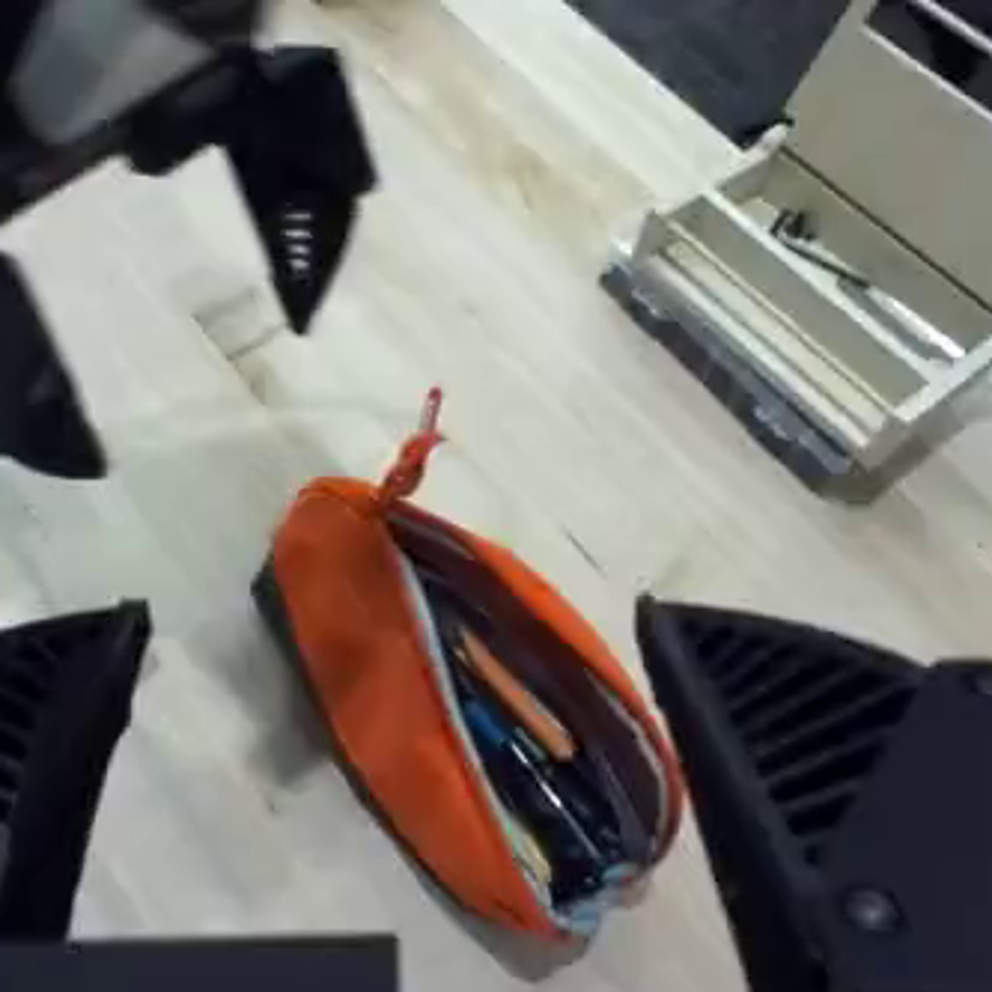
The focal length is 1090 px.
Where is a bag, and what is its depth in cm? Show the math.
Location: (504, 755)
Edge pixels: (323, 480), (609, 905)
Apparent size = √((609 − 323)² + (905 − 480)²) = 512 px
True size ≈ 21.7 cm
Distance = focal length × true size ÷ apparent size = 1090 × 21.7 ÷ 512 = 46.2 cm
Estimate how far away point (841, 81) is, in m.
0.61
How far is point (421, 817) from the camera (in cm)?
45.5
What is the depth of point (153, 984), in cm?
9.6
